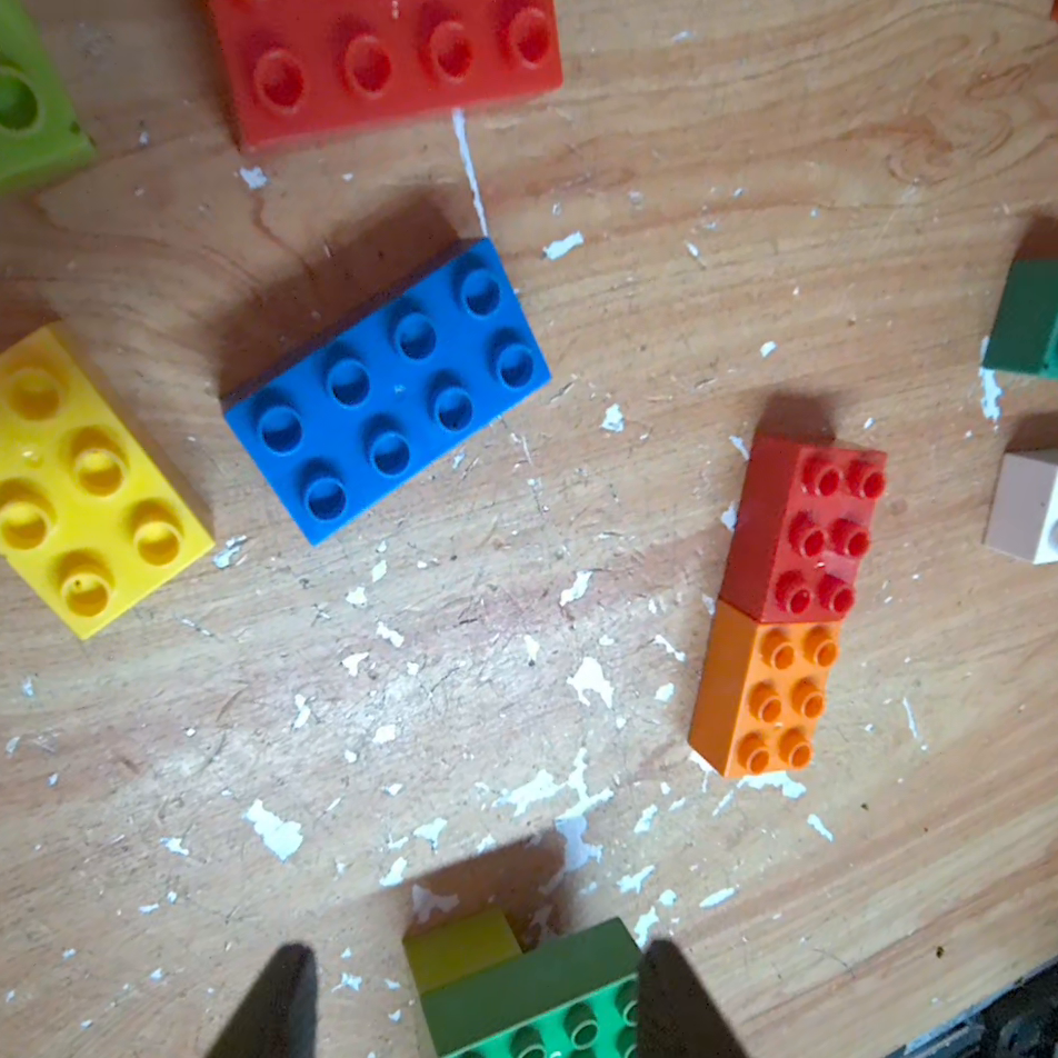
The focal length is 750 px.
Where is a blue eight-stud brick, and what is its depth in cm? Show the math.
Position in the image: (390, 388)
Edges: (266, 478), (521, 306)
Size in pixels = sqrt((521 - 266)^2 + (478 - 306)^2) = 308 px
True size: about 6.3 cm
Distance = focal length * true size / size in pixels = 750 * 6.3 / 308 = 15.3 cm
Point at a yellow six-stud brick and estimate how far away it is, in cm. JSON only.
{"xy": [51, 478], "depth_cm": 13.8}
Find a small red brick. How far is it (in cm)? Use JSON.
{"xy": [800, 526], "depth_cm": 20.5}
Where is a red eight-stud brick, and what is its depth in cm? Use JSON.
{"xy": [379, 18], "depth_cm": 13.4}
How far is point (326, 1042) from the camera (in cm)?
22.8
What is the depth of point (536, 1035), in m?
0.201
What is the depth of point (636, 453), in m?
0.204
